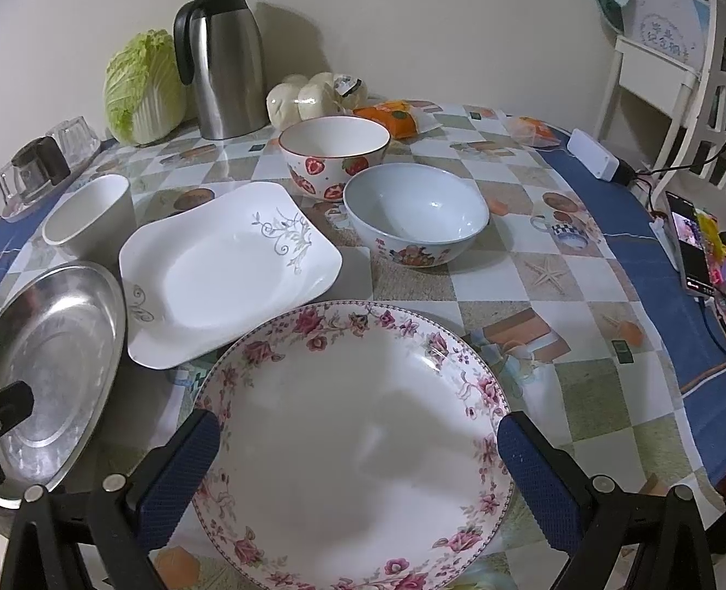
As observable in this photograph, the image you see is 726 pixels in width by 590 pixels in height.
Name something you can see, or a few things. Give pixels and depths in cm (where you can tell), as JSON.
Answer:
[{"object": "phone", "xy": [690, 240]}, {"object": "white box", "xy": [593, 152], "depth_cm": 44.0}, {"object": "strawberry bowl", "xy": [333, 155]}, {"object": "pale blue bowl", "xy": [416, 216], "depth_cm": 29.4}, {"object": "white chair", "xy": [677, 71]}, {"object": "round floral plate", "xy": [355, 452], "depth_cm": 17.9}]

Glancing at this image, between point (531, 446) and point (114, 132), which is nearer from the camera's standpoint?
point (531, 446)

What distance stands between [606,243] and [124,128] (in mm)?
741

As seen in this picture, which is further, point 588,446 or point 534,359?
point 534,359

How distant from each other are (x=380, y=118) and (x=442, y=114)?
0.549 ft

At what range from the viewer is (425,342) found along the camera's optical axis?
0.209m

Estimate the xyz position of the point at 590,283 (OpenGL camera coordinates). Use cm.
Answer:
(22.6, 1.5, -27.7)

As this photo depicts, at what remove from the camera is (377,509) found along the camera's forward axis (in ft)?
0.506

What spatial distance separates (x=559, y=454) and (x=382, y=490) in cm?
11.8

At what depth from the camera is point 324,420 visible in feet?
0.620

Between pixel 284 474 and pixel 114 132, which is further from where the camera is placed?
pixel 114 132

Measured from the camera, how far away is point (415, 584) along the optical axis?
0.367ft

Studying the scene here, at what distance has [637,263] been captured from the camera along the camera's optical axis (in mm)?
305

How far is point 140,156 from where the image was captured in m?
0.447

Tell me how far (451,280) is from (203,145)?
0.434 meters

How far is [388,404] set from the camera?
0.196 meters

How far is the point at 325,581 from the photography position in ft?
0.388

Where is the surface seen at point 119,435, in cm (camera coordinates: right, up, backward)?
(-16.8, -9.5, -17.1)
